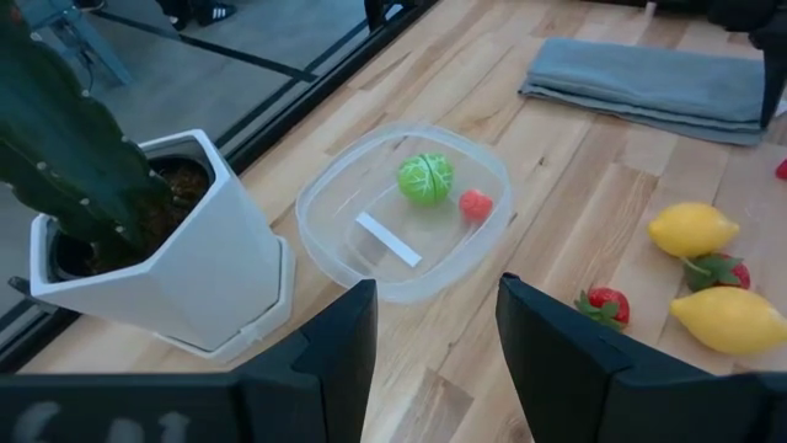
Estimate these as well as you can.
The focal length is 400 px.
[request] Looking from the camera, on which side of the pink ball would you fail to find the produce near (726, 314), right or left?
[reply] Left.
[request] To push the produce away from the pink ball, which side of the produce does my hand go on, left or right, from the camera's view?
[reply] Left.
